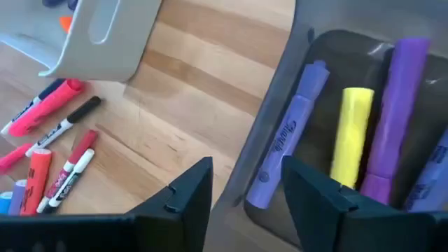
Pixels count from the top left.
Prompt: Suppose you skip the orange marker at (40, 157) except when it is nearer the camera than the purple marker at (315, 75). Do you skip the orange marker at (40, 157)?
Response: yes

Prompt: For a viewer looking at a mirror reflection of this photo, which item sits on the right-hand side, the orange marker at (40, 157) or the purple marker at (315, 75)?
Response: the orange marker

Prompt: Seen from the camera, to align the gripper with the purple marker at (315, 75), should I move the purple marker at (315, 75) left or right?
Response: left

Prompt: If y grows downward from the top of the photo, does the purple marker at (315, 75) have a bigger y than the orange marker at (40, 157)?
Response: no

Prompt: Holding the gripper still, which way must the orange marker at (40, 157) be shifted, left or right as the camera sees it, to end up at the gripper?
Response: right

